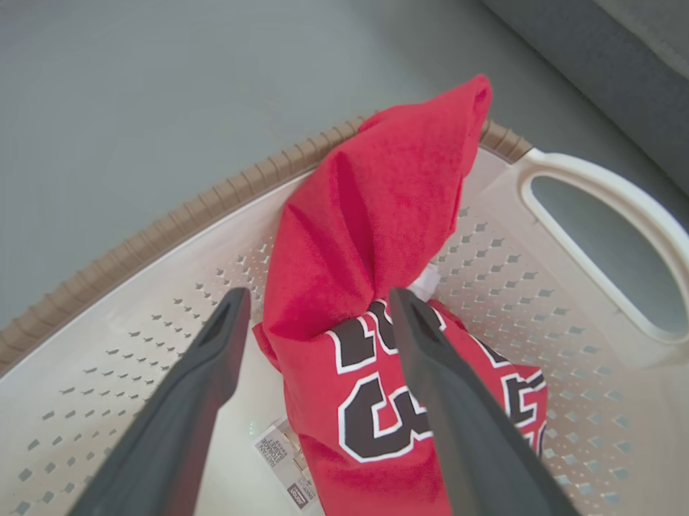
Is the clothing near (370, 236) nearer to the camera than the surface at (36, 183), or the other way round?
the clothing near (370, 236)

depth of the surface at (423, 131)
5.5 inches

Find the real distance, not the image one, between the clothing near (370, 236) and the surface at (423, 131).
1.9 inches

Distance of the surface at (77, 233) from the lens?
11.4 inches

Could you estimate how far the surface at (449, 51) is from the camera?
16.8 inches

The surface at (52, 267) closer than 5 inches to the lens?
no

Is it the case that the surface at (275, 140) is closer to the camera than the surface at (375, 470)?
no

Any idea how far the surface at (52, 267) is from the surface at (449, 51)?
18.8 inches

